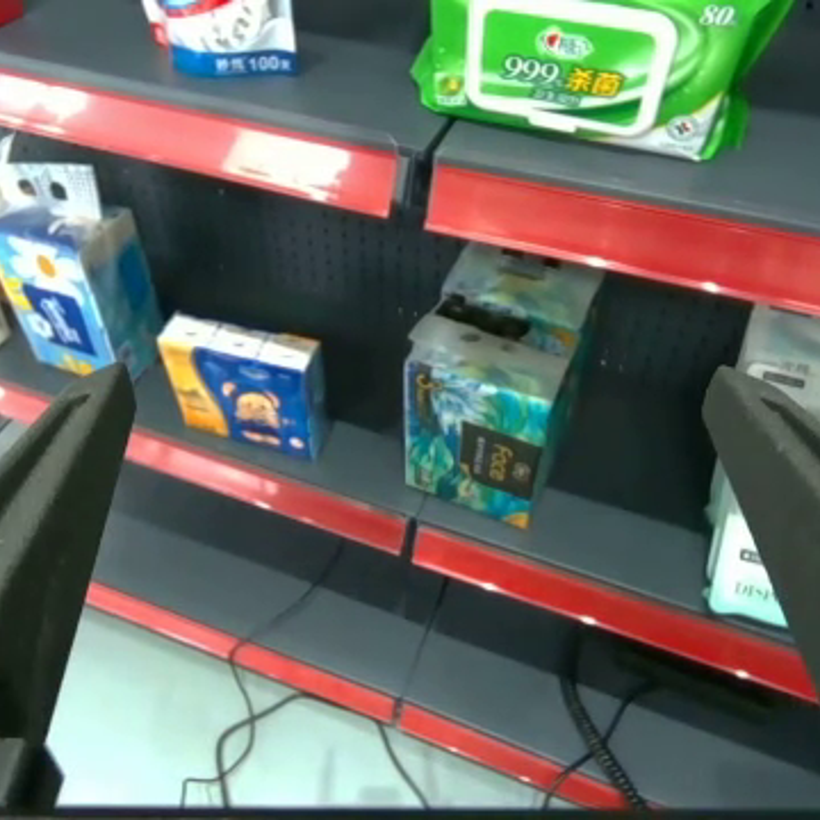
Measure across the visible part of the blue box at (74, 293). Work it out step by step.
Actual size ≈ 14.8 cm
Edge pixels: (17, 312), (147, 271)
Apparent size = √((147 − 17)² + (312 − 271)²) = 136 px
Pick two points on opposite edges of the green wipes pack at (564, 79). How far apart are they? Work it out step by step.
Actual size ≈ 19.1 cm
Edge pixels: (415, 79), (739, 79)
Apparent size = 739 − 415 = 324 px
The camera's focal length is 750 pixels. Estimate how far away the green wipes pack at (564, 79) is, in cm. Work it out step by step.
Distance = focal length × actual size / apparent size = 750 × 19.1 / 324 = 44.2 cm
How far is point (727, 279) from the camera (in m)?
0.417
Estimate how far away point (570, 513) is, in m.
0.742
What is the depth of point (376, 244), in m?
0.865
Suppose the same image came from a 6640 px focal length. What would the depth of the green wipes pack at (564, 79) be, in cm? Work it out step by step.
Distance = focal length × actual size / apparent size = 6640 × 19.1 / 324 = 391.4 cm
